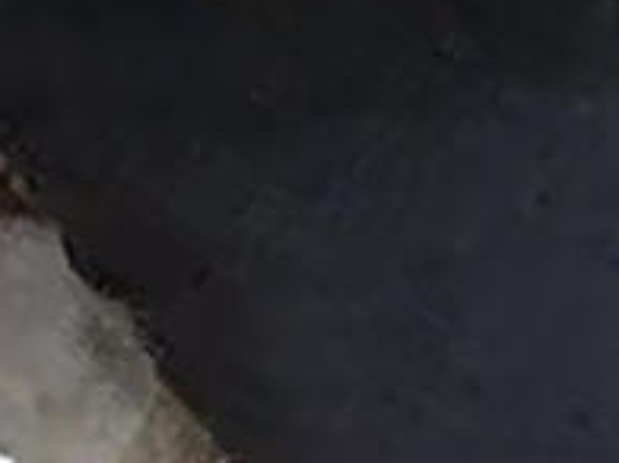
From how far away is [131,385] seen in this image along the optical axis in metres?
0.82

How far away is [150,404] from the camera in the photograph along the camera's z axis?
0.81 m

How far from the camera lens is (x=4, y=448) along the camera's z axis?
0.80 meters

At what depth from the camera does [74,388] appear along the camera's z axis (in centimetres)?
81.2

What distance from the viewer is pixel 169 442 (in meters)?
0.81

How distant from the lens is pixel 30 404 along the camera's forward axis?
806mm

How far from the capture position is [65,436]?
2.639ft
